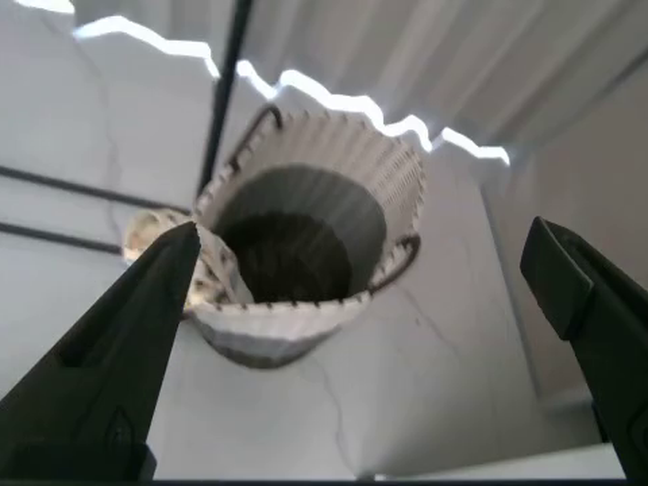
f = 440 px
Question: how far past the surface at (88, 49) is the surface at (486, 132), depth-wise
Answer: Approx. 0.37 meters.

Question: So how far away from us is the surface at (80, 39) in this picture?
Answer: Approx. 1.29 meters.

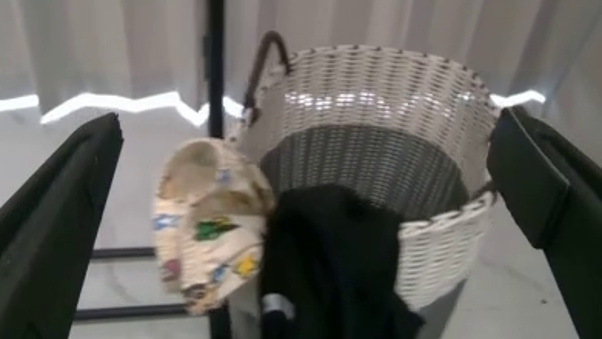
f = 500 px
Question: how far past the surface at (214, 275) is the surface at (576, 50), depth-wise
Answer: Approx. 0.99 meters.

Question: So how far away from us is the surface at (140, 76) in this picture?
Answer: Approx. 1.42 meters.

